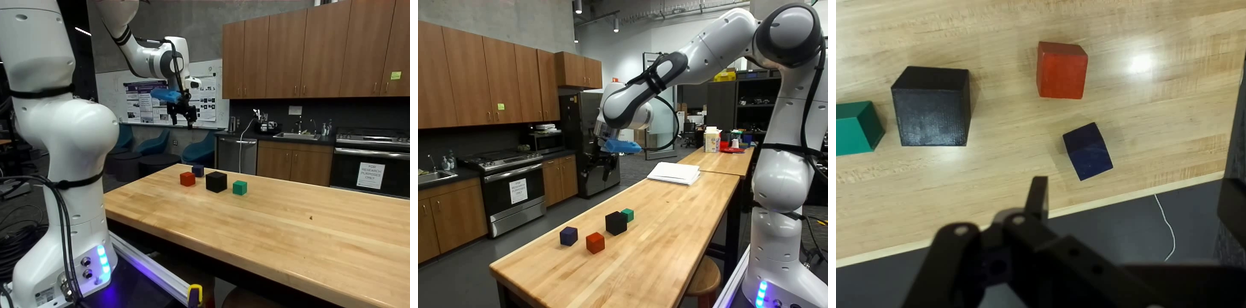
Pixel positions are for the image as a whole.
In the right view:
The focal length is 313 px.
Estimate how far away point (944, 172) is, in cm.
43.9
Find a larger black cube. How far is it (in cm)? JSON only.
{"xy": [932, 112], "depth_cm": 31.6}
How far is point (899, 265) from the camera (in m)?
1.81
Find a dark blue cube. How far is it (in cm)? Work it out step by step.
Location: (1088, 151)
Edge pixels: (1078, 128), (1097, 174)
Size in the image = √((1097 - 1078)² + (174 - 128)²) = 50 px
Real size ≈ 6.9 cm
Depth = focal length · real size / size in the image = 313 · 6.9 / 50 = 43.2 cm
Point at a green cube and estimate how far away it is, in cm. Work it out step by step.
Location: (848, 129)
Edge pixels: (845, 103), (851, 154)
Size in the image = √((851 - 845)² + (154 - 103)²) = 51 px
Real size ≈ 6.0 cm
Depth = focal length · real size / size in the image = 313 · 6.0 / 51 = 36.8 cm
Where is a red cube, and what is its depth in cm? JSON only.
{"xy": [1063, 70], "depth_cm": 33.8}
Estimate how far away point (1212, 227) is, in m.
2.23
